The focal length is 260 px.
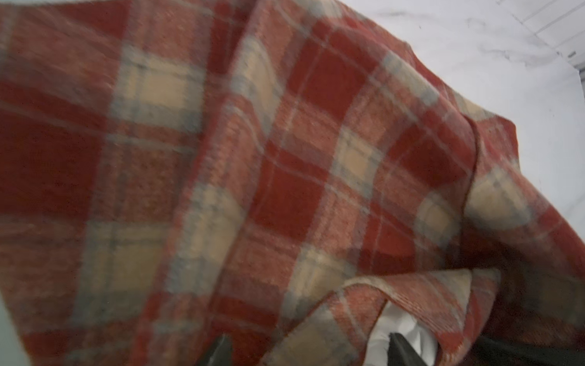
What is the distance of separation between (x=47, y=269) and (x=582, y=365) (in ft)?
0.968

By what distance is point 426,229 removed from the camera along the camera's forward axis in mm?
204

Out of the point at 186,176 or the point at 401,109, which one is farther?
the point at 401,109

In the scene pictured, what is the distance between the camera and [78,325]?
0.375 feet

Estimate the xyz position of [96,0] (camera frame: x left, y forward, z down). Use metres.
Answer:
(0.102, 0.143, -0.089)

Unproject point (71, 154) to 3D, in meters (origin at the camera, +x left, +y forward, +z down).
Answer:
(0.102, 0.124, -0.012)

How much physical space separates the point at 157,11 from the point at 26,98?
78 millimetres

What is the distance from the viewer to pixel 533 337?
0.628 feet

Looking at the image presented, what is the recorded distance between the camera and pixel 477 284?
0.621 feet

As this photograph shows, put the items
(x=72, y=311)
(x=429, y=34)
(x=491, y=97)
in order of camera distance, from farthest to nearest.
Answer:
1. (x=491, y=97)
2. (x=429, y=34)
3. (x=72, y=311)

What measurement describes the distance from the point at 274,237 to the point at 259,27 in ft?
0.368

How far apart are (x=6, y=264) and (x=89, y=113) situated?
2.71 inches

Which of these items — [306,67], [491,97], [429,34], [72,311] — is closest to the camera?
[72,311]

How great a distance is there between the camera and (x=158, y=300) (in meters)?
0.115

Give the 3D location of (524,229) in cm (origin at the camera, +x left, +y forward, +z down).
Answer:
(-16.7, 18.3, 3.2)

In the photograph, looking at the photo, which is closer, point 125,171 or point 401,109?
point 125,171

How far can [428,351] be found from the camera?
0.497 feet

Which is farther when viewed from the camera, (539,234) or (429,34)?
(429,34)

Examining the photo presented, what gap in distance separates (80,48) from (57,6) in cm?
2.2

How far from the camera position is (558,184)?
1.275 ft

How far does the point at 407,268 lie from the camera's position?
0.632 feet

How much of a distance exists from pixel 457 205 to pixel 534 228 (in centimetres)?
5.0

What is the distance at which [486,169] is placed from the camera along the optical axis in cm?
17.8
